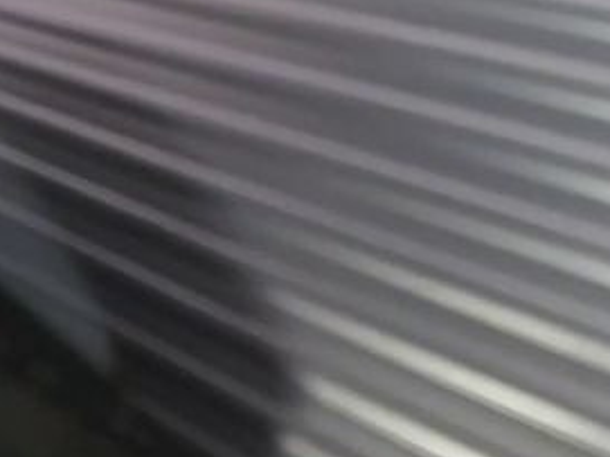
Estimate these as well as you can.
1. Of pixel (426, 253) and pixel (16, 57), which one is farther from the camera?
Of pixel (16, 57) and pixel (426, 253), the camera is farther from pixel (16, 57).
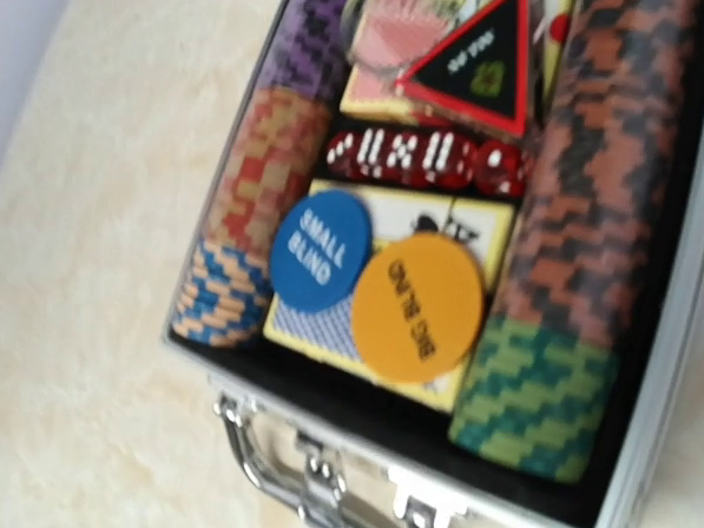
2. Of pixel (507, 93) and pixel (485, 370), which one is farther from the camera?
Of pixel (485, 370) and pixel (507, 93), the camera is farther from pixel (507, 93).
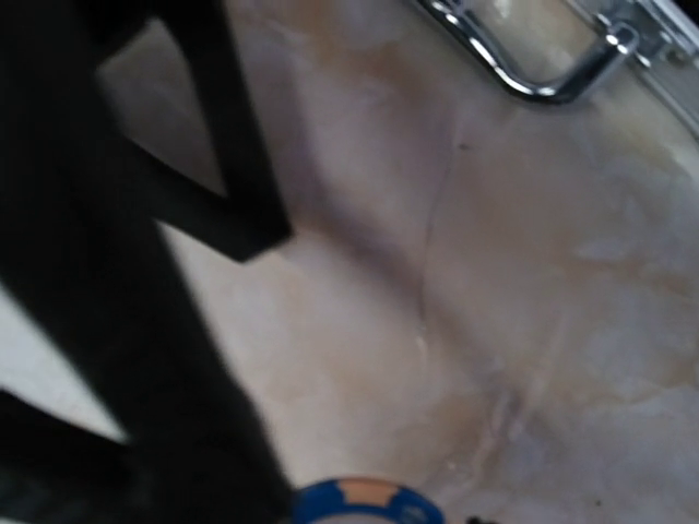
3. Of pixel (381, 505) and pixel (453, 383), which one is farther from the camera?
Of pixel (453, 383) and pixel (381, 505), the camera is farther from pixel (453, 383).
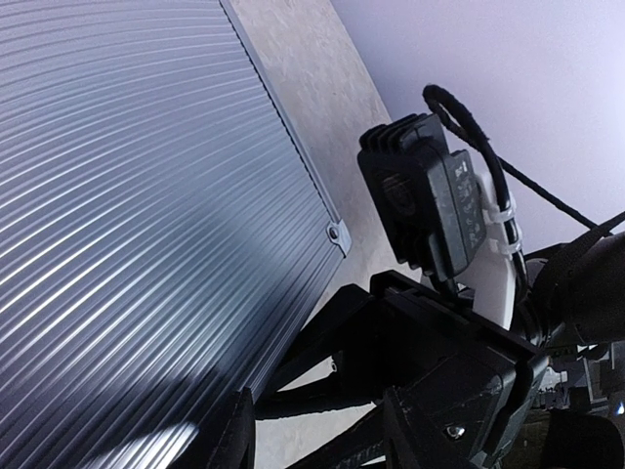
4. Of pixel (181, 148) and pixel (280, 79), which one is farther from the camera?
Of pixel (280, 79) and pixel (181, 148), the camera is farther from pixel (280, 79).
